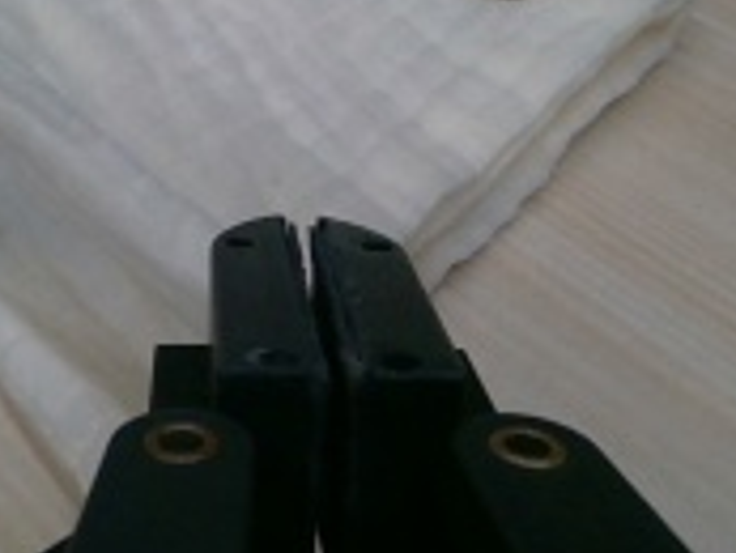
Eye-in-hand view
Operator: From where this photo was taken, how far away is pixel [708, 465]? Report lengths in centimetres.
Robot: 14.4
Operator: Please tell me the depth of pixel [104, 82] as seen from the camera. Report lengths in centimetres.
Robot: 16.0
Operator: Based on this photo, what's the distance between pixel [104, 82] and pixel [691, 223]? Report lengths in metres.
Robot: 0.103
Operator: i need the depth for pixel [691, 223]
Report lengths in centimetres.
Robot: 16.5
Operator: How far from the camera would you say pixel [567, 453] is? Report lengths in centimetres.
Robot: 7.1
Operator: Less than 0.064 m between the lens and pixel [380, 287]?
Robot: no
